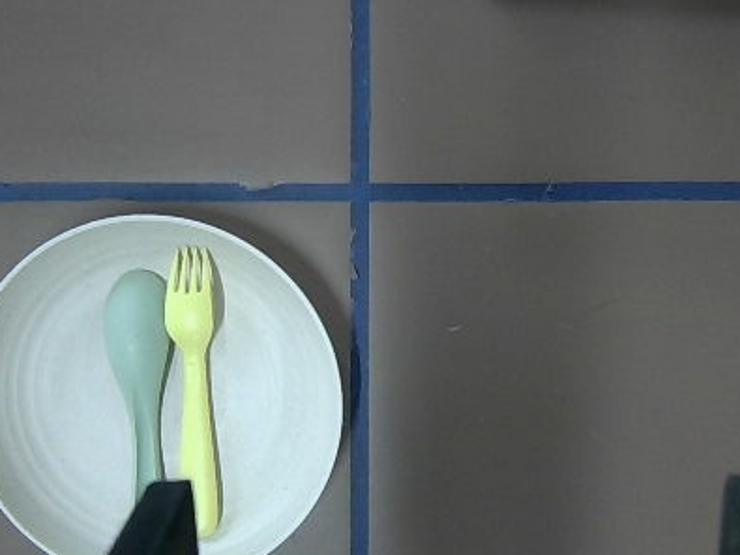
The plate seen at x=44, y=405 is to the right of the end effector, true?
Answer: no
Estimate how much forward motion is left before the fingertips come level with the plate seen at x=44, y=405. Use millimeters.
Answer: around 298 mm
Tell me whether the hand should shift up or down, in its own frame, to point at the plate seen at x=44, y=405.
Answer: down
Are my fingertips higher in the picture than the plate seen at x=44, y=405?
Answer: no
